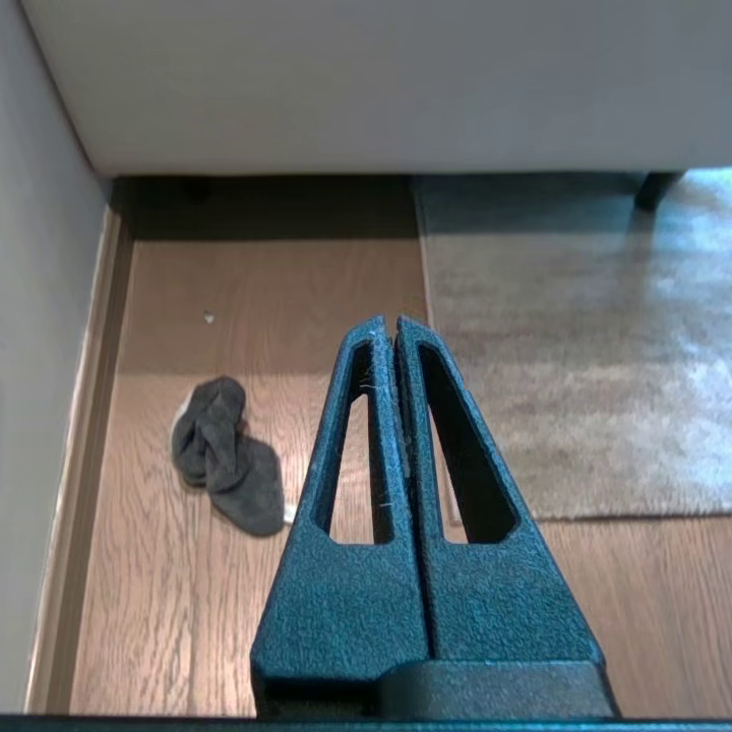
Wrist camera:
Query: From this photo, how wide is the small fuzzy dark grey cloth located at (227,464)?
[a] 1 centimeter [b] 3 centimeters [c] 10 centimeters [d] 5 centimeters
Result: c
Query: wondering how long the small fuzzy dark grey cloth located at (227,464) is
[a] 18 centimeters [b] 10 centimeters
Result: a
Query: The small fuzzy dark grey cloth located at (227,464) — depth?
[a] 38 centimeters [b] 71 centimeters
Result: b
